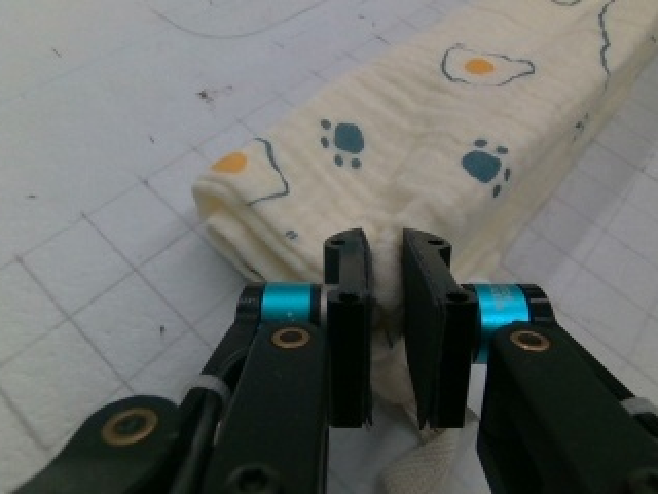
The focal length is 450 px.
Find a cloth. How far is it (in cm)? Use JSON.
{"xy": [436, 140], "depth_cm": 11.9}
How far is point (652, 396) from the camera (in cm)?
12.5
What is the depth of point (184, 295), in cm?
12.1
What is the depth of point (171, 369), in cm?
11.0
